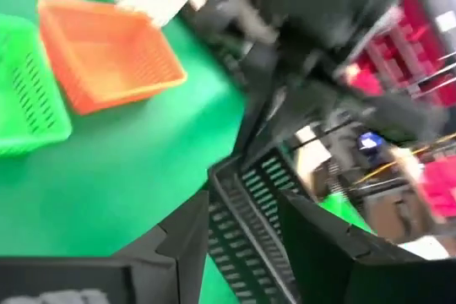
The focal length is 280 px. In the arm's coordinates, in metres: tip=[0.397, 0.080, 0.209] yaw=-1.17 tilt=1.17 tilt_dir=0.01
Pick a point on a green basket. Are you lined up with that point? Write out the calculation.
Green basket: at (6, 112)
Going straight down, the gripper lands at: (65, 289)
Offset right in the picture ~ -0.104 m
Offset up in the picture ~ 0.137 m
Picture right, in the arm's axes = (cos(yaw), sin(yaw)) = (cos(-1.17), sin(-1.17)) = (0.390, -0.921)
Picture up, in the arm's axes = (-sin(yaw), cos(yaw)) = (0.921, 0.390)
Move = offset right * picture right + offset up * picture up = -0.104 * (0.390, -0.921) + 0.137 * (0.921, 0.390) = (0.086, 0.149) m
Goal = tip + move = (0.397, 0.080) + (0.086, 0.149) = (0.483, 0.229) m
Distance to move = sqrt(0.086**2 + 0.149**2) = 0.172 m
Lined up (within 0.02 m)? 0.172 >= 0.02, so no
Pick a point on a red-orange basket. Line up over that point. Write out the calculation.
Red-orange basket: at (115, 62)
Going straight down, the gripper lands at: (65, 289)
Offset right in the picture ~ -0.032 m, after correcting for the viewing angle (in raw pixels, the point is right of the landing spot)
Offset up in the picture ~ 0.286 m
Picture right, in the arm's axes = (cos(yaw), sin(yaw)) = (cos(-1.17), sin(-1.17)) = (0.390, -0.921)
Picture up, in the arm's axes = (-sin(yaw), cos(yaw)) = (0.921, 0.390)
Move = offset right * picture right + offset up * picture up = -0.032 * (0.390, -0.921) + 0.286 * (0.921, 0.390) = (0.251, 0.141) m
Goal = tip + move = (0.397, 0.080) + (0.251, 0.141) = (0.648, 0.221) m
Distance to move = sqrt(0.251**2 + 0.141**2) = 0.288 m
Already lined up (within 0.02 m)? 0.288 >= 0.02, so no
